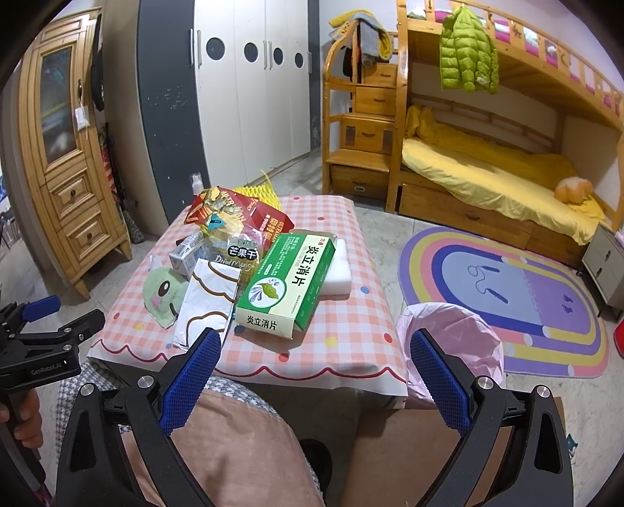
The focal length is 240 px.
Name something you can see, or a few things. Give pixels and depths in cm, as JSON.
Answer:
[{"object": "green box", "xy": [286, 286], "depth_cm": 28.2}, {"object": "pink-lined bin", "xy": [452, 330], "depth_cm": 51.5}]

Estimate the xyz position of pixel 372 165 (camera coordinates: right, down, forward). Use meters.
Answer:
(0.349, -0.609, 1.361)

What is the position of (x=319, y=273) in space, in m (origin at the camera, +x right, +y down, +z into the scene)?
(0.005, 0.011, 0.300)

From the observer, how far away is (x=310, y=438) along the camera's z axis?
0.502m

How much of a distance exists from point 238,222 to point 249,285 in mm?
110

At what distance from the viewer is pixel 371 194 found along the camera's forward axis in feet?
5.035

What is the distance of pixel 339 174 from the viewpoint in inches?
60.14

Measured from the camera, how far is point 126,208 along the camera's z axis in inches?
45.10

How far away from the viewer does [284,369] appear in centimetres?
24.8

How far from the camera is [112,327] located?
0.904 ft

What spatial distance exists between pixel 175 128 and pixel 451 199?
62.35 inches

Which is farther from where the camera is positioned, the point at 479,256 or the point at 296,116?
the point at 296,116

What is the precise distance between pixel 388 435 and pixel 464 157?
1.933 metres

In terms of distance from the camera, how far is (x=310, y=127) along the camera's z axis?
91.37 inches

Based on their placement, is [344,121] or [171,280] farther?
[344,121]

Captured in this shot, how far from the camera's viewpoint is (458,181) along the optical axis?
110.1 cm

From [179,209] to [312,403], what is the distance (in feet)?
3.927

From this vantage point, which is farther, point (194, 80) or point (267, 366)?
point (194, 80)
